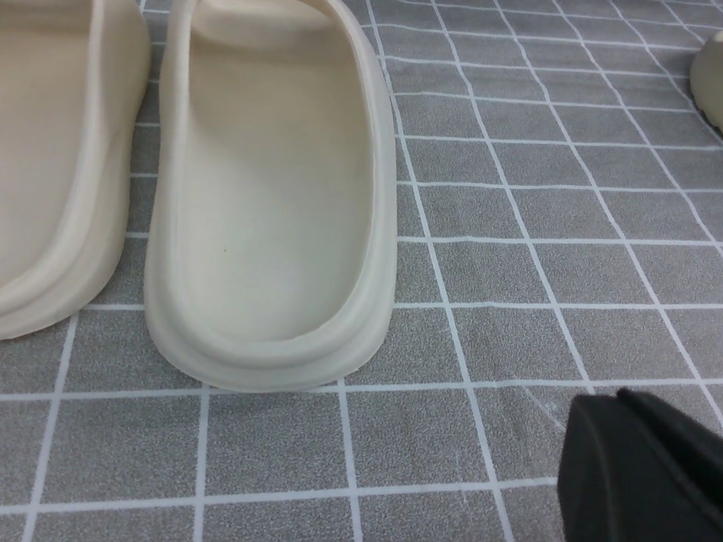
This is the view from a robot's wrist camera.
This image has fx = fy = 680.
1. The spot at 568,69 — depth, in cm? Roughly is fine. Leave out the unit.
44
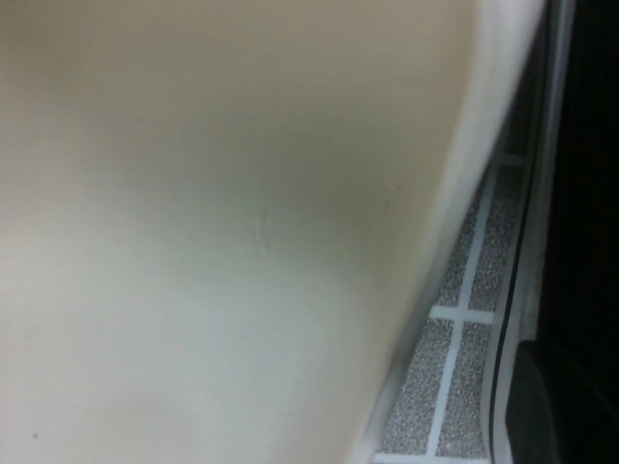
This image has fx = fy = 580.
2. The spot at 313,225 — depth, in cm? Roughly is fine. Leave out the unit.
11
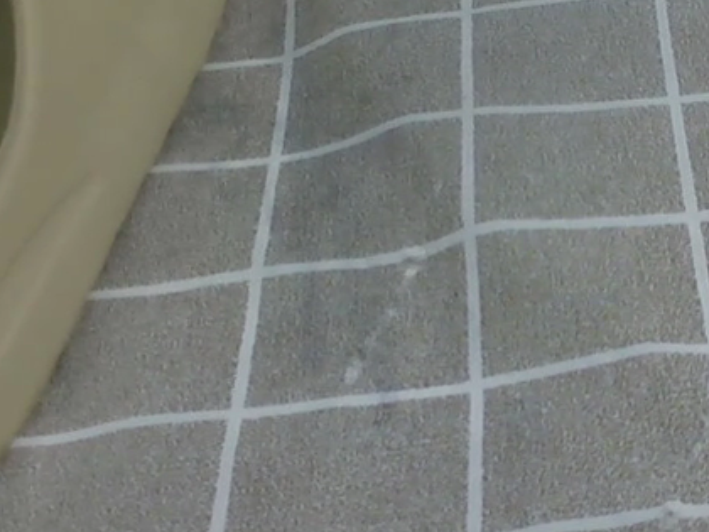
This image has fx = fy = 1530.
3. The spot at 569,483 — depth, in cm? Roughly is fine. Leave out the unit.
28
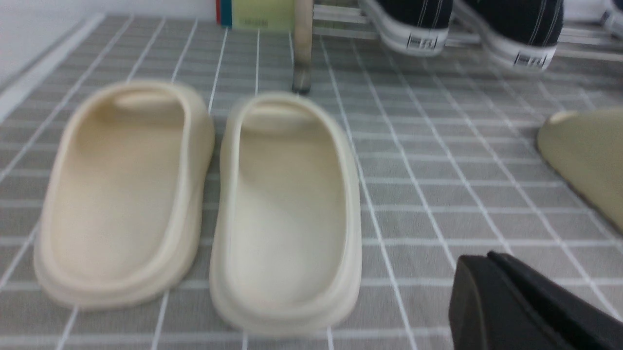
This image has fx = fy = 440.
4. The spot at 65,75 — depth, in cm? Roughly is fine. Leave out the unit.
47
